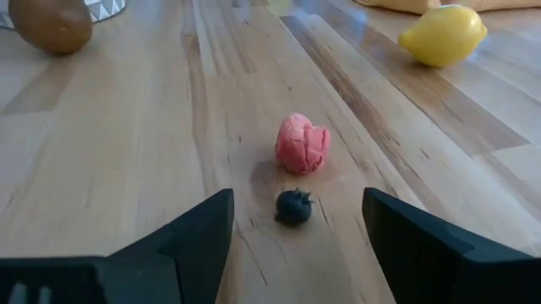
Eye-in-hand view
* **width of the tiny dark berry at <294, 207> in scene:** 1.5 cm
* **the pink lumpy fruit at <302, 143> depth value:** 12.7 cm
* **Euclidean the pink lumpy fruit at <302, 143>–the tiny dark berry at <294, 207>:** 3.0 cm
